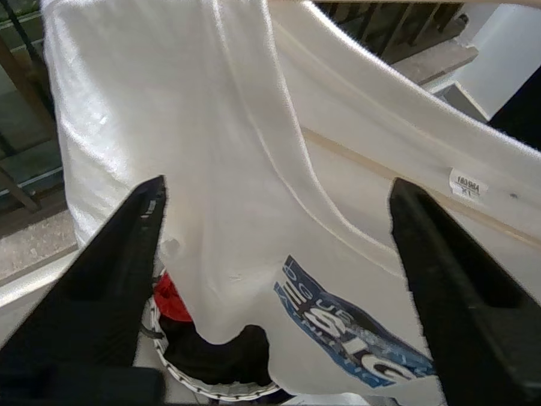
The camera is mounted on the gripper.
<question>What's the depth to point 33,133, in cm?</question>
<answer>73.3cm, roughly.</answer>
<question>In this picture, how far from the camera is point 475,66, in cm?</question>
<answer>It's roughly 144.6cm from the lens.</answer>
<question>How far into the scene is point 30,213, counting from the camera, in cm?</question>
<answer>It's about 90.4cm away.</answer>
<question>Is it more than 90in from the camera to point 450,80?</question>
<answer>no</answer>
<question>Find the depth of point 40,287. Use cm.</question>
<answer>It's roughly 107.6cm from the lens.</answer>
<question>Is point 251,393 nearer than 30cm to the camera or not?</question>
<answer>no</answer>
